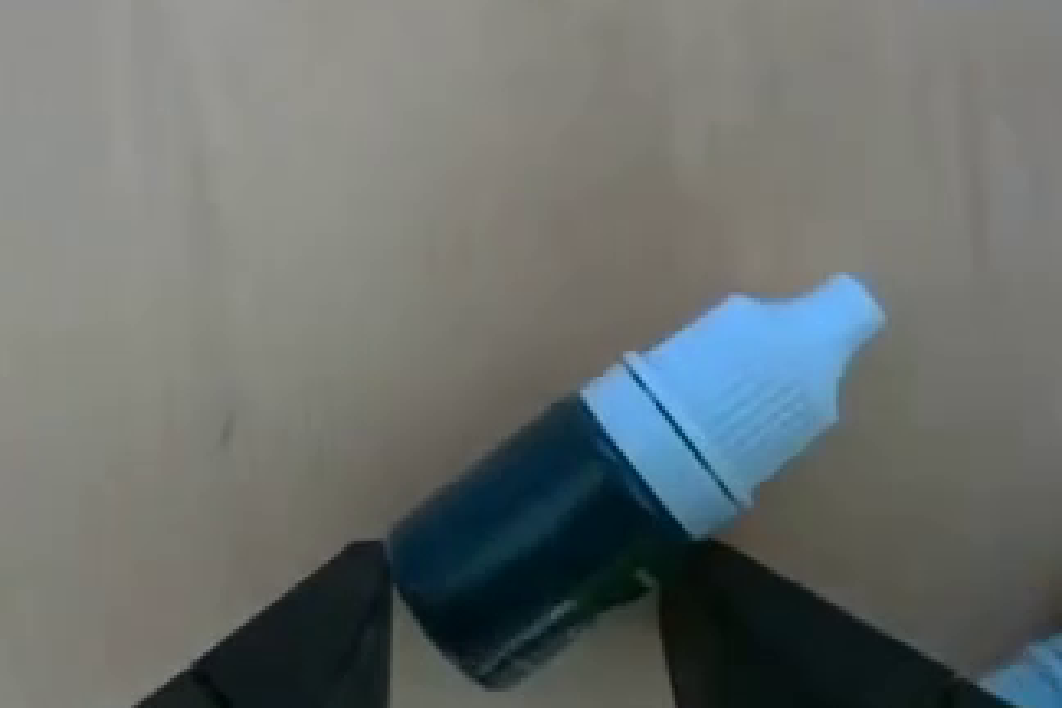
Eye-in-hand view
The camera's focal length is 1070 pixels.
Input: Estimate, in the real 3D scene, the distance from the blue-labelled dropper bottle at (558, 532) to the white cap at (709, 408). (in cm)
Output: Around 1.5 centimetres, point to point.
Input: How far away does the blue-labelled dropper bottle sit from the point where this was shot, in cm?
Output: The blue-labelled dropper bottle sits about 8.6 centimetres away.
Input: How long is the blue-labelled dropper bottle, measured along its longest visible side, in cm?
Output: About 4.9 centimetres.
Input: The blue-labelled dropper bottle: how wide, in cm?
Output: roughly 1.5 centimetres
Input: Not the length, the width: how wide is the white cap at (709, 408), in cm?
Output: 1.4 centimetres wide.
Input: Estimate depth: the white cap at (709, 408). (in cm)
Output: Somewhere near 8.4 centimetres.
